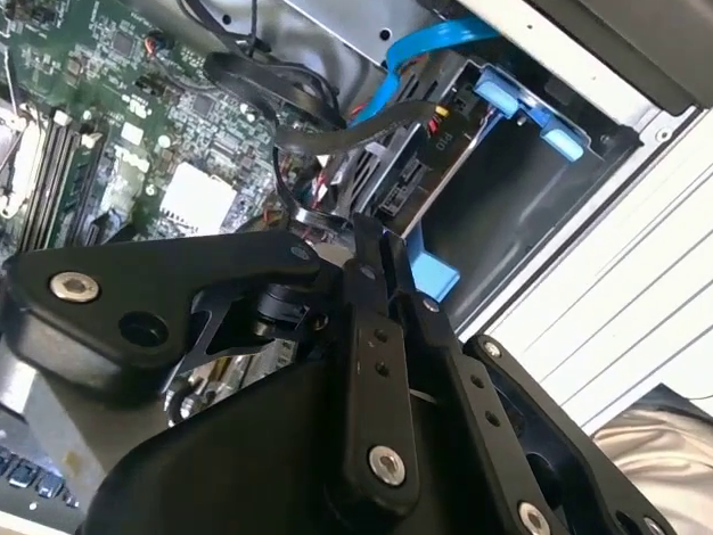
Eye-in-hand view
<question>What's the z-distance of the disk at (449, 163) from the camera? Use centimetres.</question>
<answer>18.3 centimetres.</answer>
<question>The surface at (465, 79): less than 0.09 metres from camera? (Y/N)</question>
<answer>N</answer>
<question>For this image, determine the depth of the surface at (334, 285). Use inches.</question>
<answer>About 4.6 inches from the camera.</answer>
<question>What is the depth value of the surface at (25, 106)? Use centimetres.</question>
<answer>The camera is 30.9 centimetres from the surface at (25, 106).</answer>
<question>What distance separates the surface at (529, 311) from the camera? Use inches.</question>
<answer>I'd say 15.4 inches.</answer>
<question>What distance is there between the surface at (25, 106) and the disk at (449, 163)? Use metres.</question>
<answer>Just about 0.304 metres.</answer>
